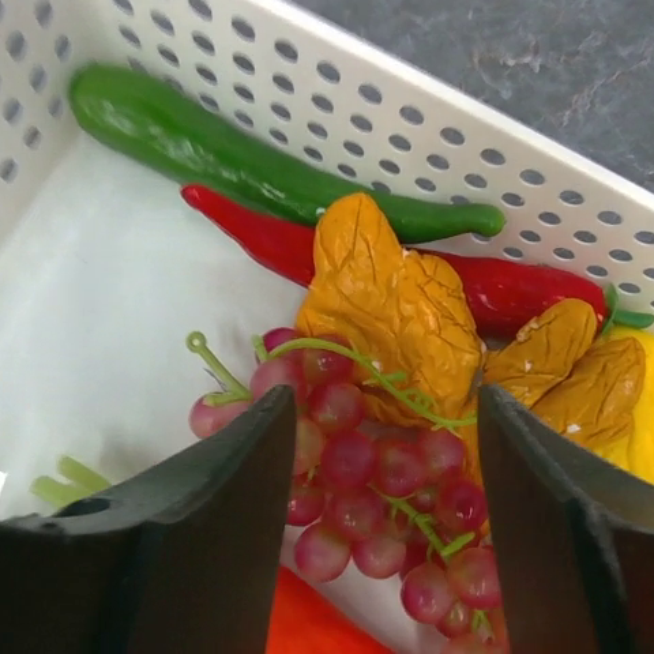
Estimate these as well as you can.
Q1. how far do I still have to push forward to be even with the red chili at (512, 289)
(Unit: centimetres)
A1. 7.3 cm

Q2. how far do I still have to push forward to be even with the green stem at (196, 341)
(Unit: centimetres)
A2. 5.3 cm

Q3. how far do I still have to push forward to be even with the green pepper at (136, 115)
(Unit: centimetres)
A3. 11.2 cm

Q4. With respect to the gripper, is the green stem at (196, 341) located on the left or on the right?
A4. left

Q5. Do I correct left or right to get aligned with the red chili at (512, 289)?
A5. right

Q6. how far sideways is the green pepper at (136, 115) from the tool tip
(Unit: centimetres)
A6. left: 9.1 cm

